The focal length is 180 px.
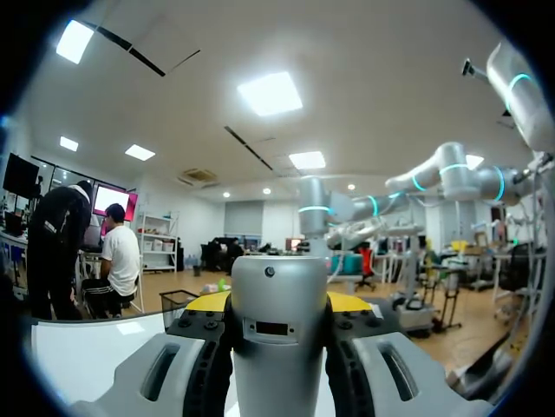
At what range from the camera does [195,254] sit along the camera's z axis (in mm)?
5301

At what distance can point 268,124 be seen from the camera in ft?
7.91

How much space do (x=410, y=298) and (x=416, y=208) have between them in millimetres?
3146

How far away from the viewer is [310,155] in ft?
10.83

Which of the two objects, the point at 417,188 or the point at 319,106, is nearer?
the point at 417,188

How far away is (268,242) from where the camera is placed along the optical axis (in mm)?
5532

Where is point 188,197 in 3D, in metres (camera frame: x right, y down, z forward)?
(-2.921, -0.543, 5.211)

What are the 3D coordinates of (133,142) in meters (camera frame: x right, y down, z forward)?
(-2.787, -1.374, 2.413)

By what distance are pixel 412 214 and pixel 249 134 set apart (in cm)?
258.1

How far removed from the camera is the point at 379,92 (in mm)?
1545

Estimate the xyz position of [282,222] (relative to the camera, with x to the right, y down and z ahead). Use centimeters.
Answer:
(0.7, 23.4, 551.6)

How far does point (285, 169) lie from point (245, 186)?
4.587ft

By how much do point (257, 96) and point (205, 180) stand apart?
339.8 cm

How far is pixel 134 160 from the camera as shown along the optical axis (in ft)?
10.22

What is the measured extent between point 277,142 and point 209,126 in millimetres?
1147

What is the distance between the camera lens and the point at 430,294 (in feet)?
6.92

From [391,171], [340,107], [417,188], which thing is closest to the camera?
[417,188]

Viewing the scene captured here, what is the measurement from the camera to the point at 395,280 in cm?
398.5

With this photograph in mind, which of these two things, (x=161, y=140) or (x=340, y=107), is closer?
(x=340, y=107)

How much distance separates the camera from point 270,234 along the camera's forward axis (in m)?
5.56

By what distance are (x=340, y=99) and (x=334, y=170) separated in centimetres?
212.9

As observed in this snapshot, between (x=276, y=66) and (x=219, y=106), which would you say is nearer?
(x=276, y=66)

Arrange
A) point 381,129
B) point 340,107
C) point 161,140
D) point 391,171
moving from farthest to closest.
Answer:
point 391,171 → point 161,140 → point 381,129 → point 340,107
